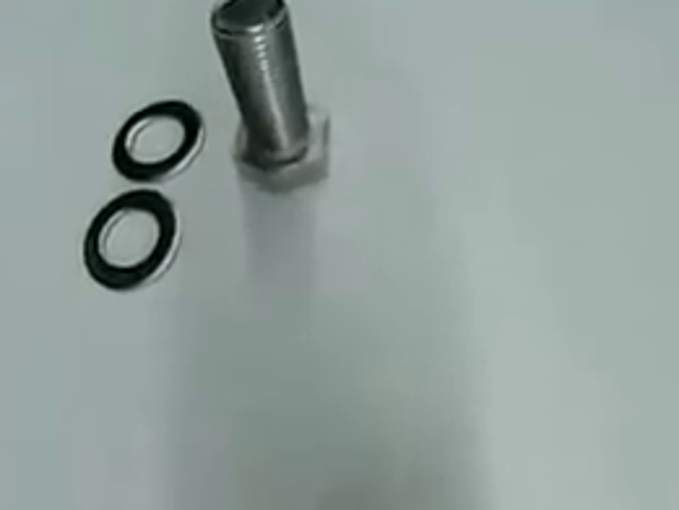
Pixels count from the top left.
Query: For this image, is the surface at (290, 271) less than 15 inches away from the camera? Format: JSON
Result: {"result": true}
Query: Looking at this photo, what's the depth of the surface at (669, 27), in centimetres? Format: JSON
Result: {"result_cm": 21.1}
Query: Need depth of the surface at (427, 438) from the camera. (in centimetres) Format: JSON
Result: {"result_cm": 14.7}
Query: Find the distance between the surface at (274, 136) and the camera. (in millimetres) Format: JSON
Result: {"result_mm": 162}
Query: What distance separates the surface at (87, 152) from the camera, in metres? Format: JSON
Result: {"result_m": 0.195}
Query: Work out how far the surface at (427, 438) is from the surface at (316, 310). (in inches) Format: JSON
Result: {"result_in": 2.0}
